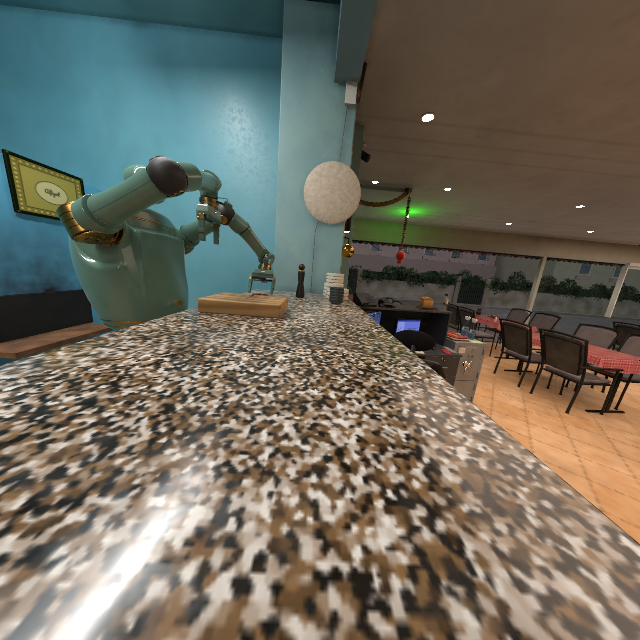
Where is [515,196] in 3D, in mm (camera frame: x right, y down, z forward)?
(2870, -1813, 3301)

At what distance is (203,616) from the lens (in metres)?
0.111

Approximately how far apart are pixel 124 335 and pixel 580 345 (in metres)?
4.201

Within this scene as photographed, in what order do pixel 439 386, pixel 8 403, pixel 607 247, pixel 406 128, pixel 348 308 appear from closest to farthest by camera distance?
pixel 8 403 → pixel 439 386 → pixel 348 308 → pixel 406 128 → pixel 607 247

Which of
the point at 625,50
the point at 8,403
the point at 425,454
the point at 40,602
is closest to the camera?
the point at 40,602

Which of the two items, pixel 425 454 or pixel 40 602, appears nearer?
pixel 40 602

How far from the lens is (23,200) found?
1.227 metres

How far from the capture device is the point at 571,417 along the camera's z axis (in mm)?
2796

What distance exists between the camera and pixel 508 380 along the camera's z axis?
3747mm

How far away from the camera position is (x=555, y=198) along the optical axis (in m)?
3.251

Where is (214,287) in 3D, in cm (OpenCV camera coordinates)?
(-91.9, -28.3, 195.8)

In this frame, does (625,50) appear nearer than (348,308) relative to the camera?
No

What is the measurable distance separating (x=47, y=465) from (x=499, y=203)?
199.36 inches

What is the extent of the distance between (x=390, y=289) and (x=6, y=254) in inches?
671.67

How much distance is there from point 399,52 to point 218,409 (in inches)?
82.48

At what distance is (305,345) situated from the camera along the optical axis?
52.3 cm

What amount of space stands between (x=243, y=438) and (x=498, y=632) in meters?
0.206

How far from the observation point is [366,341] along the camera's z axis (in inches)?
23.46

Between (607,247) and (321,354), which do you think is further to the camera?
(607,247)

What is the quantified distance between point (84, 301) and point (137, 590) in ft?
7.135

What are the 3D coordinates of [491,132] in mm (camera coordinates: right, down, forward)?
(1502, -1642, 1968)

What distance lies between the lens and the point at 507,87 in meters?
1.512

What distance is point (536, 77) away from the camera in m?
1.423
